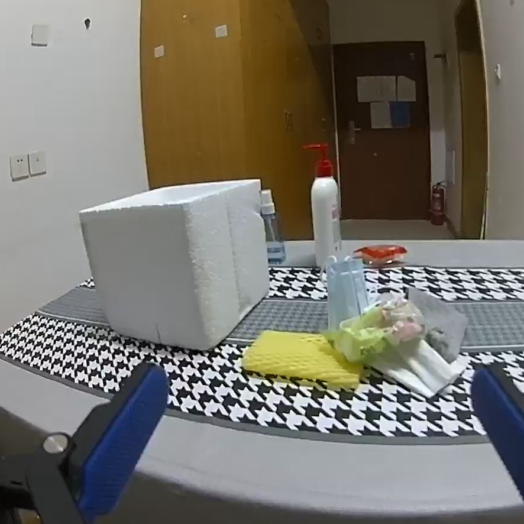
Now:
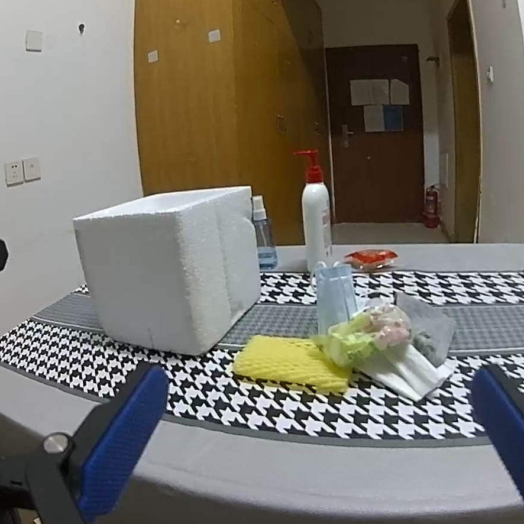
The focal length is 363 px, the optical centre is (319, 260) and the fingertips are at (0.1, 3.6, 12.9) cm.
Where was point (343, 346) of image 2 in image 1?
[356, 341]
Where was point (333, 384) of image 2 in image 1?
[345, 379]
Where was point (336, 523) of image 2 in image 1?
[347, 522]
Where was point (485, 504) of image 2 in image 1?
[498, 503]
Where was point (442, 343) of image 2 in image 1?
[455, 339]
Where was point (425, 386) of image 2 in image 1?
[438, 382]
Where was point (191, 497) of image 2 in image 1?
[199, 496]
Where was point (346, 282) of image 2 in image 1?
[357, 277]
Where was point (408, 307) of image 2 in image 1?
[420, 303]
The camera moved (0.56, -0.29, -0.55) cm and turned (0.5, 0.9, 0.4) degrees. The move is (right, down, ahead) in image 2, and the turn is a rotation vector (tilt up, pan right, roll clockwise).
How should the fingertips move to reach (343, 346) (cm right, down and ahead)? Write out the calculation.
Same point in image 1: (356, 341)
Lens distortion: small
Without the rotation = (356, 341) rotated by (-0.5, -0.9, -0.4) degrees = (351, 344)
Parallax in x = 351 − 343 = 8 px, too small to triangulate
Estimated depth ≈ 31.0 cm
Right of the camera ≈ 2.1 cm
Down from the camera ≈ 7.5 cm
Offset = (right, down, depth) − fingertips = (2.1, 7.5, 31.0) − (0.1, 3.6, 12.9) = (2.0, 3.9, 18.1) cm
Would the fingertips close on that exact spot? no
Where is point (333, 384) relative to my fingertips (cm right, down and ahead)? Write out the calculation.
Same point in image 1: (345, 379)
Lens distortion: small
Without the rotation = (345, 379) rotated by (-0.5, -0.9, -0.4) degrees = (340, 382)
Parallax in x = 340 − 333 = 7 px, too small to triangulate
Estimated depth ≈ 30.7 cm
Right of the camera ≈ 1.3 cm
Down from the camera ≈ 10.9 cm
Offset = (right, down, depth) − fingertips = (1.3, 10.9, 30.7) − (0.1, 3.6, 12.9) = (1.2, 7.3, 17.8) cm
Would the fingertips close on that exact spot? no
